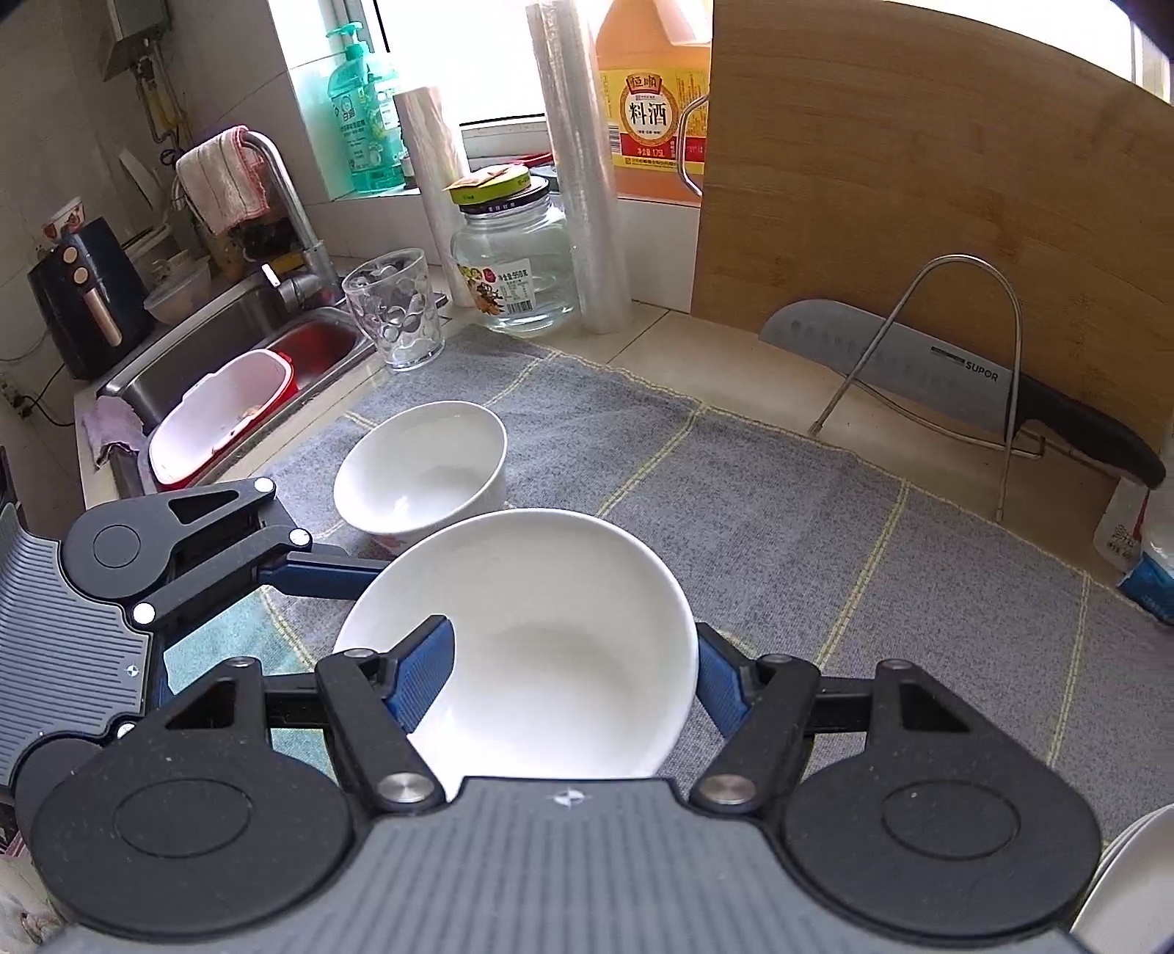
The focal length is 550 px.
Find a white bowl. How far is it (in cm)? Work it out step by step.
Position in the image: (430, 468)
Edges: (338, 511), (505, 435)
Size in pixels = sqrt((505 - 338)^2 + (511 - 435)^2) = 183 px
Actual size: about 10.8 cm
Distance = focal length * actual size / size in pixels = 550 * 10.8 / 183 = 32.5 cm
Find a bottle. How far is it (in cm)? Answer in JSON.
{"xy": [650, 44], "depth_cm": 31.0}
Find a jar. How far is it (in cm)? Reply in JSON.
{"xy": [511, 246], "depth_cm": 42.6}
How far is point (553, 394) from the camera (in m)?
0.418
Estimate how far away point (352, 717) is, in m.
0.071
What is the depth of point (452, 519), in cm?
27.7
